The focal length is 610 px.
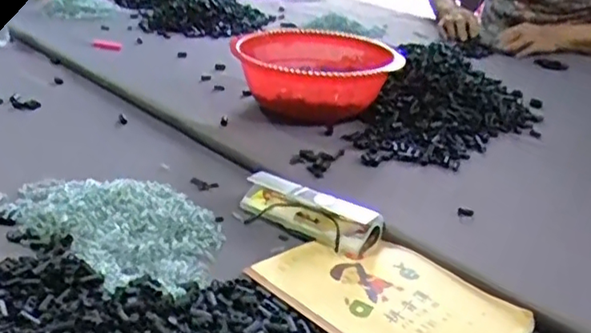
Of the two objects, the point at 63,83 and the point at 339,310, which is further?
the point at 63,83

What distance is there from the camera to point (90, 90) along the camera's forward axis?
96.8 centimetres

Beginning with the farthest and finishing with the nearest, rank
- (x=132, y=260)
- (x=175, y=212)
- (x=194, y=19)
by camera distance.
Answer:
1. (x=194, y=19)
2. (x=175, y=212)
3. (x=132, y=260)

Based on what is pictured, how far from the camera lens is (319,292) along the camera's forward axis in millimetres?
535

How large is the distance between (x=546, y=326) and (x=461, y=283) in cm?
7.8

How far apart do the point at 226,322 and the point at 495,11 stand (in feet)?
4.223

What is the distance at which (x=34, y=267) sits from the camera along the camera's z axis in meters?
0.519

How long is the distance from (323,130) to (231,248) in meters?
0.292

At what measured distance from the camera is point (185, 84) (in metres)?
0.995

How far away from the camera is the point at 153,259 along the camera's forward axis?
568 millimetres

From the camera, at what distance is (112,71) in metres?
1.050

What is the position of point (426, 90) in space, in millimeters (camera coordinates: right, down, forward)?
(186, -109, 870)

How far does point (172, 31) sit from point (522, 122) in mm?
740

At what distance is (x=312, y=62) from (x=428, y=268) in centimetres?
52.1

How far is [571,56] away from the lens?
1318 millimetres

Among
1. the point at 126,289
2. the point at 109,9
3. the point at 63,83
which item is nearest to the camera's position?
the point at 126,289

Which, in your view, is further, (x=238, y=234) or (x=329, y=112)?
(x=329, y=112)

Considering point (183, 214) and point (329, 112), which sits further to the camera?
point (329, 112)

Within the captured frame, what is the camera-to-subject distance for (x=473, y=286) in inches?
21.78

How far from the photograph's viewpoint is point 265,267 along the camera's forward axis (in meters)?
0.559

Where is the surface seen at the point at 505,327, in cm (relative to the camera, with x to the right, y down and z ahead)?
(17.4, 13.4, 50.7)

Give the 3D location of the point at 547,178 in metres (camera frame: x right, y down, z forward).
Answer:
(0.411, 0.019, 0.999)

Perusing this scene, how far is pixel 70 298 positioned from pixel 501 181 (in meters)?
0.604
